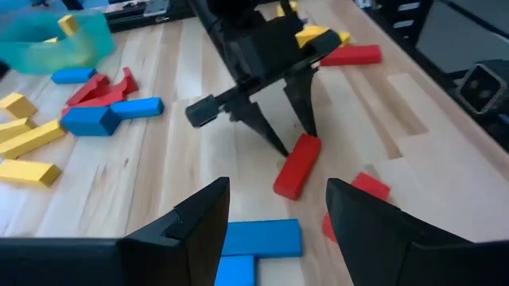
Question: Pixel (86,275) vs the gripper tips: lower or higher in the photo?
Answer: Lower.

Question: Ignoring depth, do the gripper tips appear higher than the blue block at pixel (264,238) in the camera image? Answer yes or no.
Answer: Yes.

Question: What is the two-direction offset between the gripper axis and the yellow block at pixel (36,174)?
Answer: Left by 10.8 inches and down by 3.2 inches.

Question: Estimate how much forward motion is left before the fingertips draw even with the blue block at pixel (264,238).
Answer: 3.3 inches.

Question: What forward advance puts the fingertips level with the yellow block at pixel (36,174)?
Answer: 6.9 inches.

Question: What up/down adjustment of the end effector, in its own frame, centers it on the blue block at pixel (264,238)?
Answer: Down by 3.7 inches.

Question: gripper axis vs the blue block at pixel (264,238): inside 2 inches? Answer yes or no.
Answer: No.

